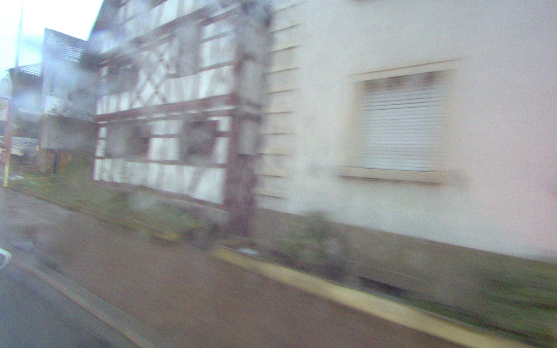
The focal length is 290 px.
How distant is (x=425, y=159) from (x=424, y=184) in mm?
375

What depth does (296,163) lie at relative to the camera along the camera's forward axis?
5009mm

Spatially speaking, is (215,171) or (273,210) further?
(215,171)

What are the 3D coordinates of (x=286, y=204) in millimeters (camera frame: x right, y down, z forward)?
(121, 377, 5037)

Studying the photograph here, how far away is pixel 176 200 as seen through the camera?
24.1 ft

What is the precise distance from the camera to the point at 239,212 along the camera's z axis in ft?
20.4

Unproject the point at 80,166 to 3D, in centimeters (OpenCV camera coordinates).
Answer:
(-854, -62, 1228)

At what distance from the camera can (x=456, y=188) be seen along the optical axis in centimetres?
351

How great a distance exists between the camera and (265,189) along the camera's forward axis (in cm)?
536

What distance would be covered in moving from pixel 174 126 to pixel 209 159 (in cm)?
195

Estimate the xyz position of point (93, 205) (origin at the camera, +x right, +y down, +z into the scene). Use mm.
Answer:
(-4725, 575, 7252)

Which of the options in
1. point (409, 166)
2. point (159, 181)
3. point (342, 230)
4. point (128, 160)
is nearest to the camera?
point (409, 166)

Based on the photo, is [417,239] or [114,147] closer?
[417,239]

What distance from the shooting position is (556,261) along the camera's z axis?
292cm

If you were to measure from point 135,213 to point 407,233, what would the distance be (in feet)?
19.3

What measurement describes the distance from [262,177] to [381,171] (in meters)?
2.31

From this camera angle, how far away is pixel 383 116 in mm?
4279

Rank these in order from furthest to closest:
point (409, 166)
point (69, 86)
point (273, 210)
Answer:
1. point (69, 86)
2. point (273, 210)
3. point (409, 166)

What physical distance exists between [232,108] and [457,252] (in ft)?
16.6

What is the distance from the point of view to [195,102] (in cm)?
716

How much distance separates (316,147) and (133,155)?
7017mm

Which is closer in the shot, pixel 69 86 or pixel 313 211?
pixel 313 211

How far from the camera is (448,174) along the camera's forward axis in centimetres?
353
